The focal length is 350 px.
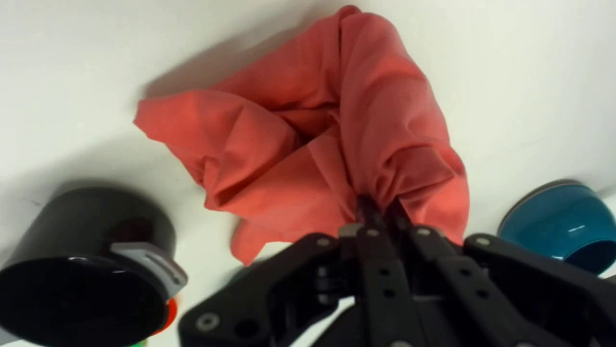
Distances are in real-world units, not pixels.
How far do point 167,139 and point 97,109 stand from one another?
7.6cm

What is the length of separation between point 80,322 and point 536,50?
443 mm

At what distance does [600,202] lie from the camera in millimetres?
399

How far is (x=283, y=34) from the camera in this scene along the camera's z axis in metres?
0.257

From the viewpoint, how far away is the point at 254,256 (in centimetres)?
34.5

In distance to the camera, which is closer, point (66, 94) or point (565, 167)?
point (66, 94)

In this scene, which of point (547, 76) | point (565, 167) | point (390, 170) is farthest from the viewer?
point (565, 167)

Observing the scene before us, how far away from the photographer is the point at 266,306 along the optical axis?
92 millimetres

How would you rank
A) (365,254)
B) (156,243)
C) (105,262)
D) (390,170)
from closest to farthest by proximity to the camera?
1. (365,254)
2. (390,170)
3. (105,262)
4. (156,243)

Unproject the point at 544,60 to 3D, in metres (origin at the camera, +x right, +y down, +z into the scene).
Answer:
(0.213, -0.104, 0.321)

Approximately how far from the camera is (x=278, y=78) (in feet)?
0.740

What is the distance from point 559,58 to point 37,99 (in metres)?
0.429

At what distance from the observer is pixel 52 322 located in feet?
0.875

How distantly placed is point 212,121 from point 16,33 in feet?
0.458

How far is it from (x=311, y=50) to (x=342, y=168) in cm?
8.8

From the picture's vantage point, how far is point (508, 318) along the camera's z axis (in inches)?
3.08

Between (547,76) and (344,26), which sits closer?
(344,26)

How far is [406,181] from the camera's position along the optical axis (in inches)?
5.76

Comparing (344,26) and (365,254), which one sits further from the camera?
(344,26)

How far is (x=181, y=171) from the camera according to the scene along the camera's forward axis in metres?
0.301

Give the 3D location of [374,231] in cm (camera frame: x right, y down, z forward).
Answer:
(2.3, 2.0, 12.8)

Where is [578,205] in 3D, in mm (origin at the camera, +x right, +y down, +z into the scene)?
(296, 33, 389)

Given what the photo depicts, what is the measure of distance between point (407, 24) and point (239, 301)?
25.3 cm
